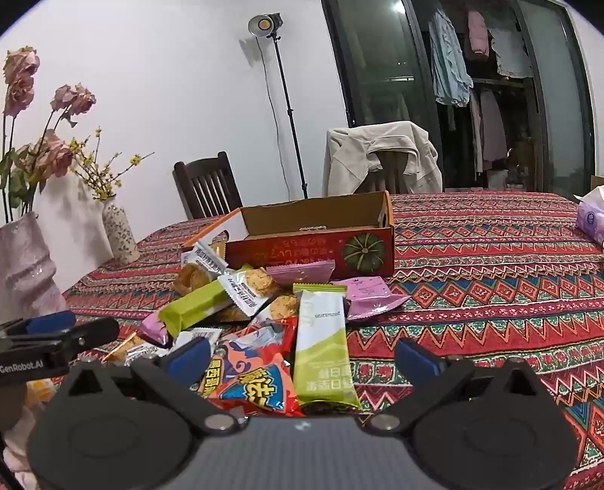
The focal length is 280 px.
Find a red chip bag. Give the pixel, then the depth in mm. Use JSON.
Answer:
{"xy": [257, 374], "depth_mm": 200}

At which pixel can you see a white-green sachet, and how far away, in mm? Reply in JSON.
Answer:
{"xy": [321, 348], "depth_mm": 226}

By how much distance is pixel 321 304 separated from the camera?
27.4cm

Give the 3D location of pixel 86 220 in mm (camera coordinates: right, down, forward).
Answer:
(-633, -90, 651)

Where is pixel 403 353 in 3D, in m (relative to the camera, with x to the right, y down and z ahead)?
(0.043, 0.045, 0.106)

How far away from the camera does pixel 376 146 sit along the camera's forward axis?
4.099 feet

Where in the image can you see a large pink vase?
[22,268]

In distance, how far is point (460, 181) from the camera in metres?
3.04

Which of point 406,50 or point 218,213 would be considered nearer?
point 218,213

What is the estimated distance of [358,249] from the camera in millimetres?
365

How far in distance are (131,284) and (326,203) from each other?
456 mm

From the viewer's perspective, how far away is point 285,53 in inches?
68.38

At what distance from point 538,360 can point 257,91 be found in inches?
80.78

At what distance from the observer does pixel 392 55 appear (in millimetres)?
1769

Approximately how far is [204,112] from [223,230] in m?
1.00

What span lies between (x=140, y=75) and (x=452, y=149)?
3176 millimetres

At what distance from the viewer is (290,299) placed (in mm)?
319

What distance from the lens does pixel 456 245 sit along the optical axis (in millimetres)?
422

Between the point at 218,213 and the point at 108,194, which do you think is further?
the point at 218,213

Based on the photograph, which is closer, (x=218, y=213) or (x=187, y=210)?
(x=187, y=210)
